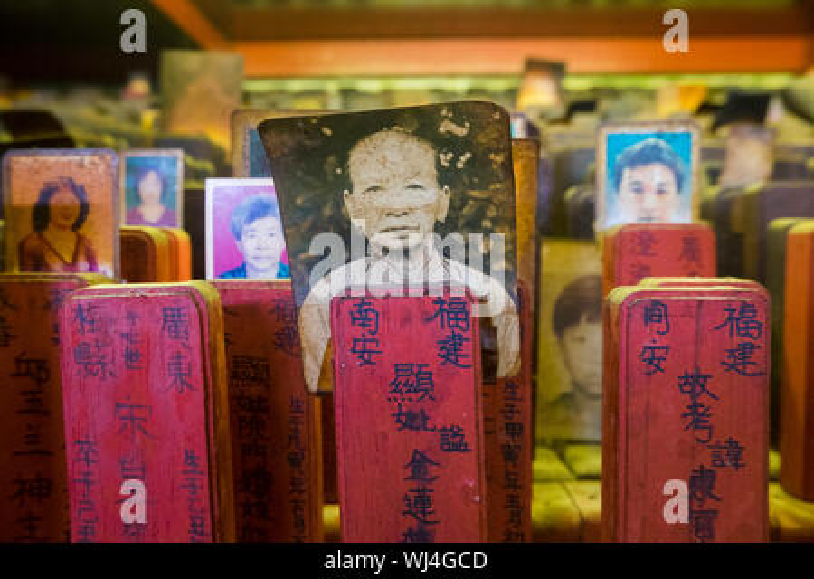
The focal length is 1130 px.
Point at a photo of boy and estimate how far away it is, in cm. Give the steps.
Pixel: (646, 176)
Edges: (597, 210), (697, 138)
Apparent span = √((697 - 597)² + (210 - 138)²) = 123 px
Real span ≈ 6.3 cm
Distance from the camera = focal length × real span / apparent span = 1130 × 6.3 / 123 = 57.9 cm
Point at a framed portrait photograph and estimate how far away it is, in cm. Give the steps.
Pixel: (397, 210)
Edges: (277, 189), (512, 232)
Apparent span = √((512 - 277)² + (232 - 189)²) = 239 px
Real span ≈ 8.8 cm
Distance from the camera = focal length × real span / apparent span = 1130 × 8.8 / 239 = 41.6 cm
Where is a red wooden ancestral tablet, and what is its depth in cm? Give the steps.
Pixel: (270, 415)
Edges: (255, 281), (286, 541)
Apparent span = √((286 - 255)² + (541 - 281)²) = 262 px
Real span ≈ 10.7 cm
Distance from the camera = focal length × real span / apparent span = 1130 × 10.7 / 262 = 46.1 cm
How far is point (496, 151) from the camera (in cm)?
41.1
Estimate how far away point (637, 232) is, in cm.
51.2
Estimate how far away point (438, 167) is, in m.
0.41
